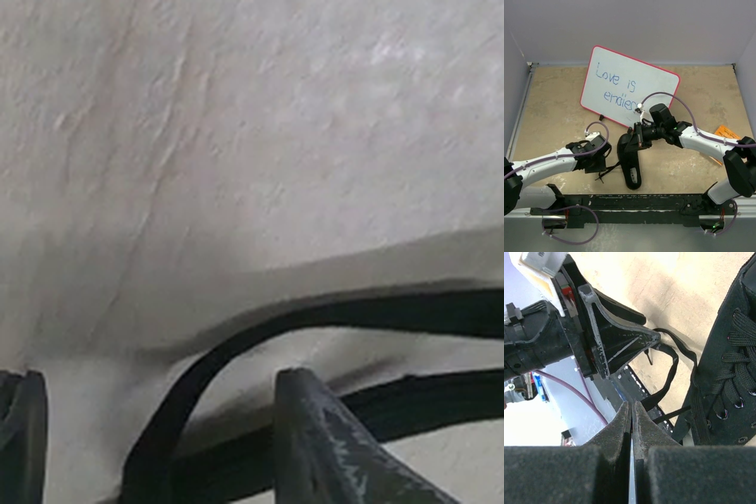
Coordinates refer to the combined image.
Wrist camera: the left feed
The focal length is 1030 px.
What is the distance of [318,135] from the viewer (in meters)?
0.143

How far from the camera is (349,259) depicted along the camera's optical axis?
0.155m

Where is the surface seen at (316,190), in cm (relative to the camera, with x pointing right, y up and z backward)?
(0.9, 0.9, -14.8)

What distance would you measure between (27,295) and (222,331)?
30 millimetres

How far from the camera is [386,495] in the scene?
9.7 cm

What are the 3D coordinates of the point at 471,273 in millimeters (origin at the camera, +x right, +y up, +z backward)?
(34, -3, -160)

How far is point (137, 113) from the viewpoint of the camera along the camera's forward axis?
0.137m

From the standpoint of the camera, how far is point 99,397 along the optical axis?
0.160 m

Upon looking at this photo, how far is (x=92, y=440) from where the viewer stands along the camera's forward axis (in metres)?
0.165

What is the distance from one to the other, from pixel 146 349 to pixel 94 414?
1.4cm

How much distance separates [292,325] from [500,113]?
1.72 inches

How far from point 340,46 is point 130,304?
0.049 m

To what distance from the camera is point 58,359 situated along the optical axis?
15.6 cm

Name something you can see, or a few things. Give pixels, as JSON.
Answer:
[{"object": "thin black lace", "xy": [426, 316]}]

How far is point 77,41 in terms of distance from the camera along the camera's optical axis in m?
0.131
